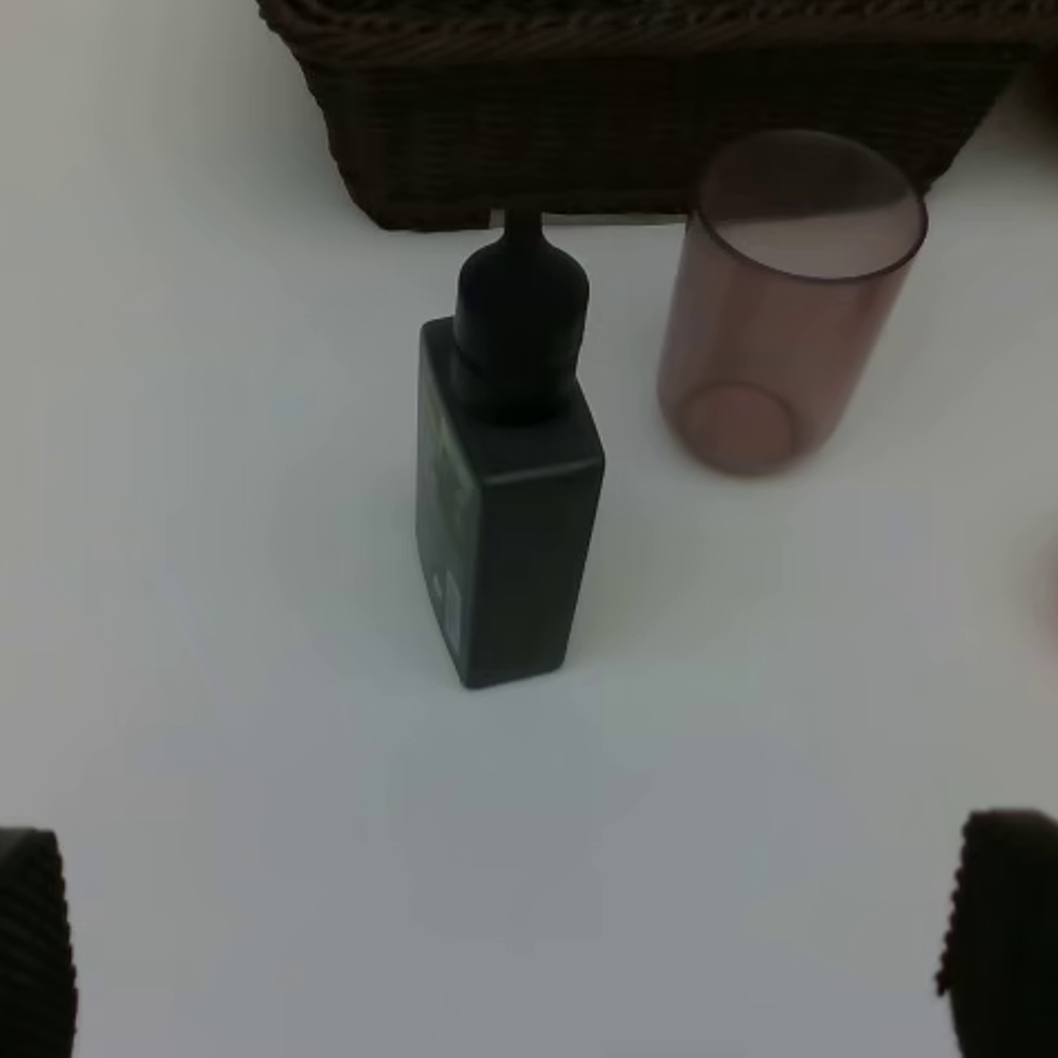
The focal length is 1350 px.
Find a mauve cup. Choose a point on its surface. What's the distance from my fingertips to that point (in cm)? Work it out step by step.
Where the fingertips would meet: at (509, 861), depth ≈ 12.4 cm
Mauve cup: at (804, 239), depth ≈ 41.4 cm
Forward = object depth - fingertip depth = 41.4 - 12.4 = 29.0 cm
Right of the fingertips ≈ 9.8 cm
Down from the fingertips ≈ -11.9 cm
Distance = sqrt(forward^2 + right^2 + down^2) = sqrt(29.0^2 + 9.8^2 + (-11.9)^2) = 32.8 cm
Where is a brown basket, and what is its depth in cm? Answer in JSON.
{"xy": [472, 101], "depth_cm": 46.6}
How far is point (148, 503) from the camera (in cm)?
44.8
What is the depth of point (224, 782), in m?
0.390
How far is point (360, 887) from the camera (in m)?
0.373
